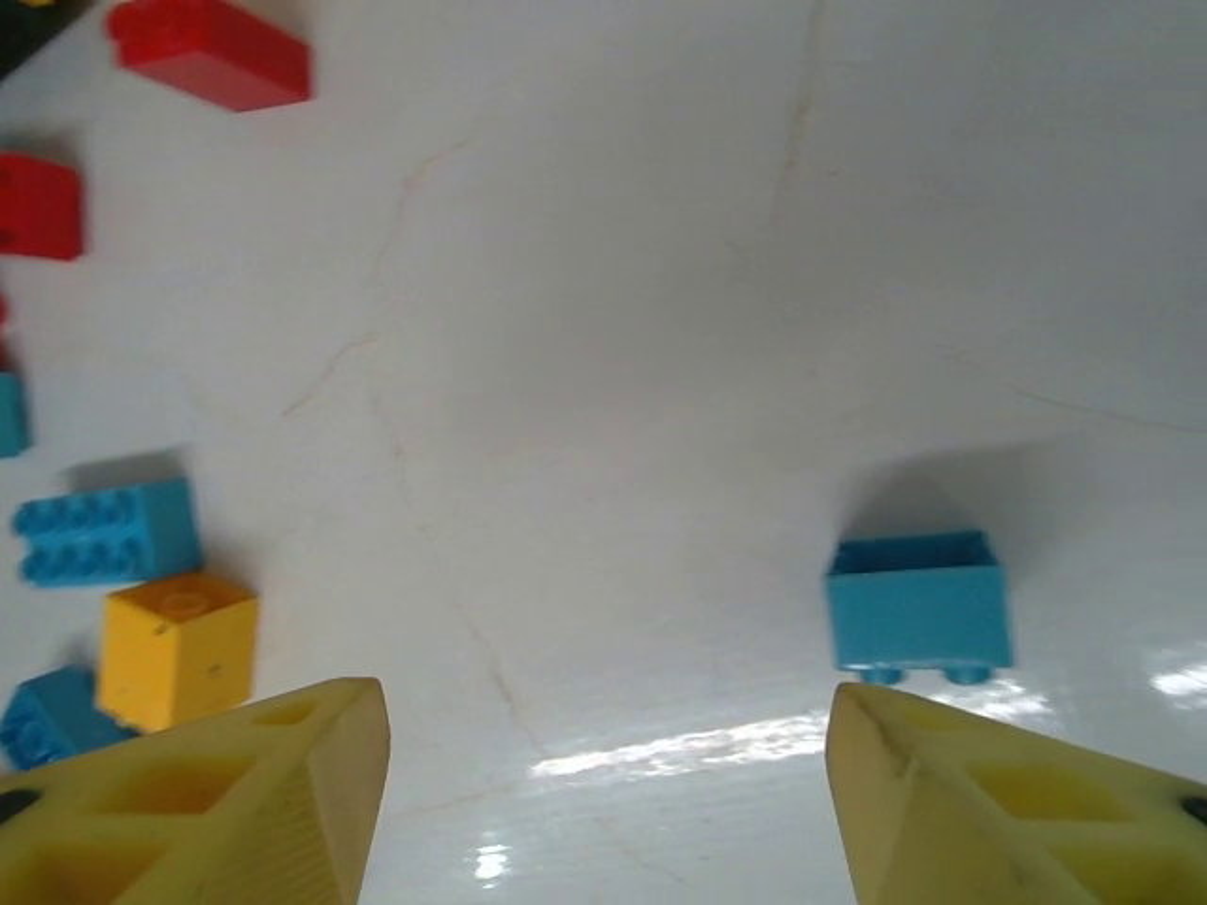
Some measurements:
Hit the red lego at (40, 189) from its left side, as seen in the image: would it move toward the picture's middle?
Yes
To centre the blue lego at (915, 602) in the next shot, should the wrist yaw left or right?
Right
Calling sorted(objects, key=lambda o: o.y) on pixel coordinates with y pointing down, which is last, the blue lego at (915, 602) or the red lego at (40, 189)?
The blue lego
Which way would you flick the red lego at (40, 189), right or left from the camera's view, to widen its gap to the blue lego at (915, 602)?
Left
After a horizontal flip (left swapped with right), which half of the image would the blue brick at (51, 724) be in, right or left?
Right
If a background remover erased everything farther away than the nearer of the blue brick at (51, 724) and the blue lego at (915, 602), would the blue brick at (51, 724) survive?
No
